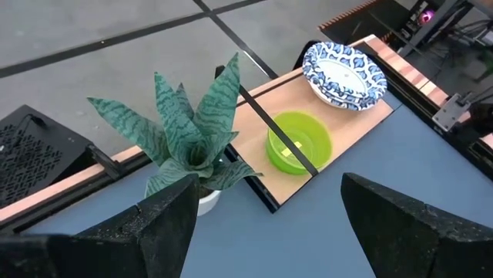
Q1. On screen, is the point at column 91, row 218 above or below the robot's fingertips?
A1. Below

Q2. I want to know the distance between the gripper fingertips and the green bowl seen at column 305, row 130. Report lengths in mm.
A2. 408 mm

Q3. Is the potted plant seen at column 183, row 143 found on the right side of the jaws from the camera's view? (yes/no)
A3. No

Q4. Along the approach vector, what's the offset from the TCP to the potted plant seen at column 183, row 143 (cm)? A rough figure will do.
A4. 19 cm

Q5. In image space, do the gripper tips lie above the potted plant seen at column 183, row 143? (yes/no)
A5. No

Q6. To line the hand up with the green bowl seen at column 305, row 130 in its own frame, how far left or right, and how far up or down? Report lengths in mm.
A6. 102 mm right and 95 mm down

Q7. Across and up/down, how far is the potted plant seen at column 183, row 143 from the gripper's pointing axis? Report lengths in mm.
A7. 91 mm left and 51 mm down

